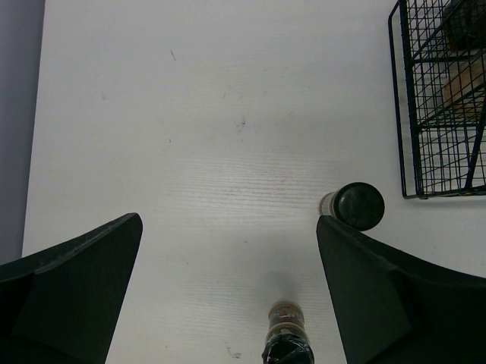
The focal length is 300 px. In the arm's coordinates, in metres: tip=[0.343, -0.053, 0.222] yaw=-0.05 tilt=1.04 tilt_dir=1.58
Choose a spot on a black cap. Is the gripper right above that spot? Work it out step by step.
Black cap: pixel (358, 206)
Where the gripper would land: (250, 227)
Error right in the image: about 0.093 m
Error up in the image: about 0.016 m
Image right, in the arm's axes = (cos(yaw), sin(yaw)) = (cos(-0.05), sin(-0.05)) = (0.999, -0.050)
Image up, in the arm's axes = (-sin(yaw), cos(yaw)) = (0.050, 0.999)
Move = error right * image right + error up * image up = 0.093 * (0.999, -0.050) + 0.016 * (0.050, 0.999) = (0.094, 0.011) m
Goal = tip + move = (0.343, -0.053) + (0.094, 0.011) = (0.437, -0.042) m
Length of the move = sqrt(0.094^2 + 0.011^2) = 0.095 m
Lined up (within 0.02 m)? 0.095 >= 0.02, so no
